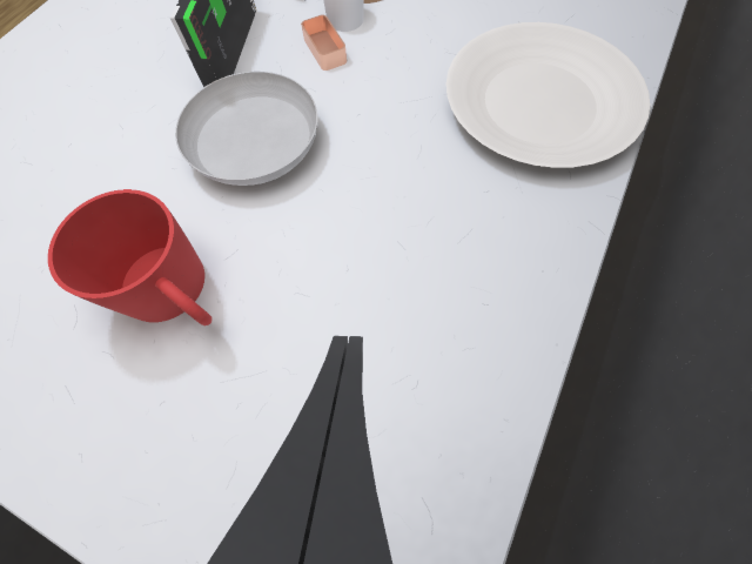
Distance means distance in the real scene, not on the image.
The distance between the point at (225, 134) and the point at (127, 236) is 5.9 in.
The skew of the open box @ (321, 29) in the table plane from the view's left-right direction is 65 deg.
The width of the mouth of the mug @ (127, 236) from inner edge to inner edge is 3.3 in.
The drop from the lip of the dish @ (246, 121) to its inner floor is 0.9 in.
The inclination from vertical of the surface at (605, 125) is 68 deg.
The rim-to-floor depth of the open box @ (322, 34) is 0.7 in.
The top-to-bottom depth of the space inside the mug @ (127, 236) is 2.9 in.
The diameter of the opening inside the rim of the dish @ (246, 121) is 5.5 in.
